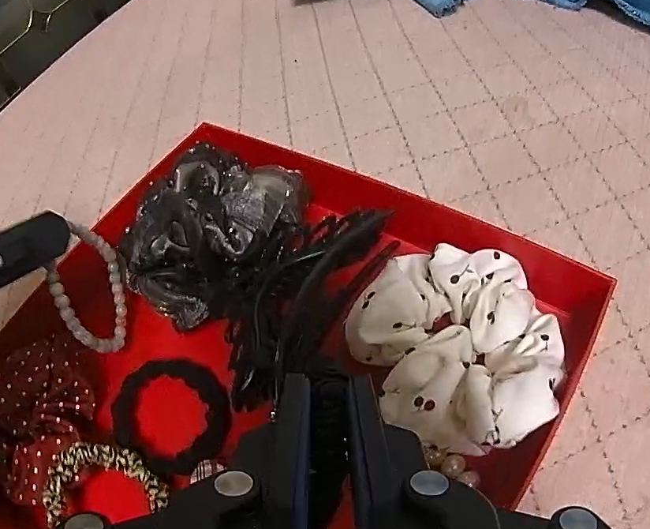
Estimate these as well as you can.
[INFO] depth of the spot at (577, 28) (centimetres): 32.9
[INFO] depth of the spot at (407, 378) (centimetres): 16.9
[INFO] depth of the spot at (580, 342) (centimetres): 16.8
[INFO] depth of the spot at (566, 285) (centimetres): 18.4
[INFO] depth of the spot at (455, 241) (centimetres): 21.1
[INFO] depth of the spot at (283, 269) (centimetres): 19.7
